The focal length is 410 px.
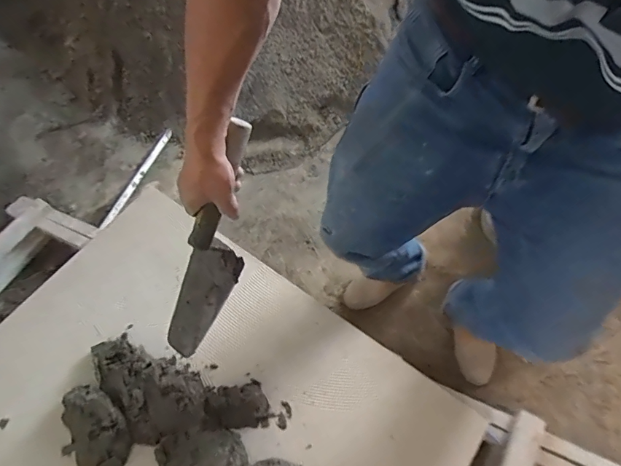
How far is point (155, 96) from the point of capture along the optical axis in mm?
1335

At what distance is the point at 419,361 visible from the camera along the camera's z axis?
39.02 inches

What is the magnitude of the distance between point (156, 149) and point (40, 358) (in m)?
0.670

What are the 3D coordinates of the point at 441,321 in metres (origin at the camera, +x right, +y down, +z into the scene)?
(0.336, 0.227, 1.051)

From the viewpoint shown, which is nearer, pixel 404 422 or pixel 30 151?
pixel 404 422

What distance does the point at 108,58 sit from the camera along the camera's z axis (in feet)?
4.162

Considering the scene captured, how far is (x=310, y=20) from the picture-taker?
4.169ft

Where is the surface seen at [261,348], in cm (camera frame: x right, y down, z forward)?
(-10.8, 25.3, 89.8)

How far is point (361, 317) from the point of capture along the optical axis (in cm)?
104.0

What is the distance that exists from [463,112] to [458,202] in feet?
0.482

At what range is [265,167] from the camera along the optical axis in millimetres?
1254

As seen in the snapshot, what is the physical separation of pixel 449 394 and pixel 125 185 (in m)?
1.029

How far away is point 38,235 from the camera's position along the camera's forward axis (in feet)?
3.483

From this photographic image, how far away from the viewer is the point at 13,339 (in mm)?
875

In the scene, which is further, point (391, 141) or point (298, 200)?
point (298, 200)

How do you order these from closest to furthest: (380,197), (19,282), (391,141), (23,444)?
(391,141) < (380,197) < (23,444) < (19,282)

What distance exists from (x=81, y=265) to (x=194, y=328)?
48.2 cm

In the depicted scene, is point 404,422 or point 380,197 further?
point 404,422

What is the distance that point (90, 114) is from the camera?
1315 mm

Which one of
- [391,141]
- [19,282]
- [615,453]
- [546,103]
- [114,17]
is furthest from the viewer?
[114,17]

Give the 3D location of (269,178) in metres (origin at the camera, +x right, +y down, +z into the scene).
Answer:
(-0.126, -0.168, 1.251)

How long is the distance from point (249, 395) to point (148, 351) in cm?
24.7

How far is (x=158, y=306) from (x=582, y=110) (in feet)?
2.811
